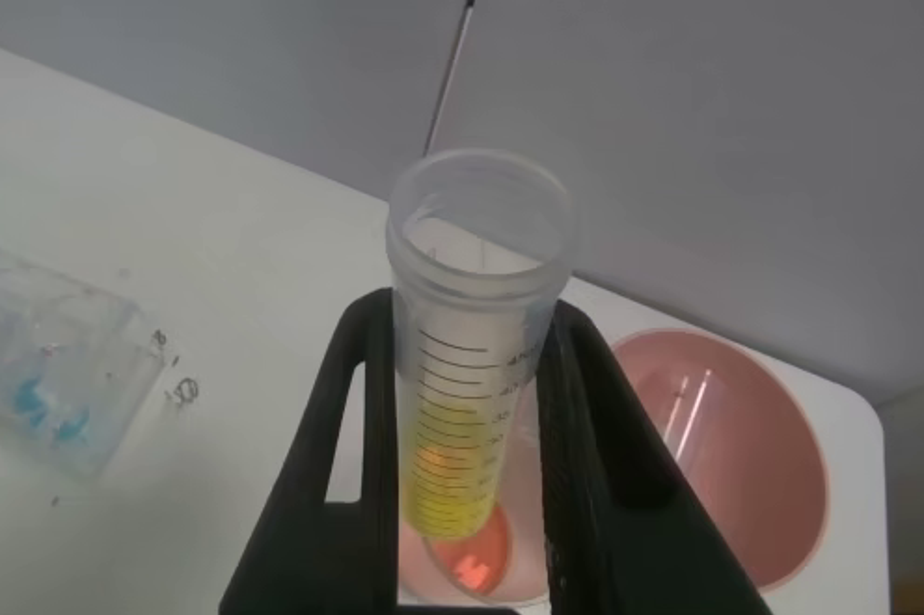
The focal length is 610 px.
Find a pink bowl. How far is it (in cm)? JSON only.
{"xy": [755, 468], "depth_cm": 36.6}
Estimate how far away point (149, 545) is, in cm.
32.6
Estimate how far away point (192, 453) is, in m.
0.35
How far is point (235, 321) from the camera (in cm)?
39.0
